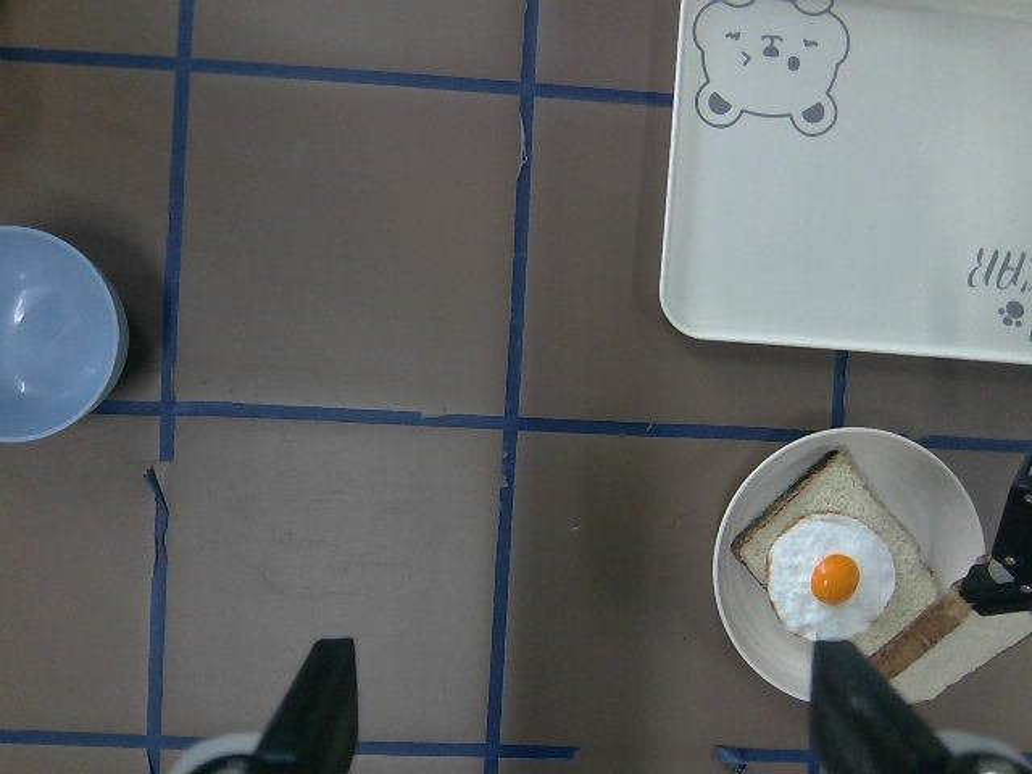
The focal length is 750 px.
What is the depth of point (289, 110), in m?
0.53
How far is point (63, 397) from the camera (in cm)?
50.7
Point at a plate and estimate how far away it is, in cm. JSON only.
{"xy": [923, 492], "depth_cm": 54.1}
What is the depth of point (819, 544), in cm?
52.3
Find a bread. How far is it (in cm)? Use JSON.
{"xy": [947, 640], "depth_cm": 40.4}
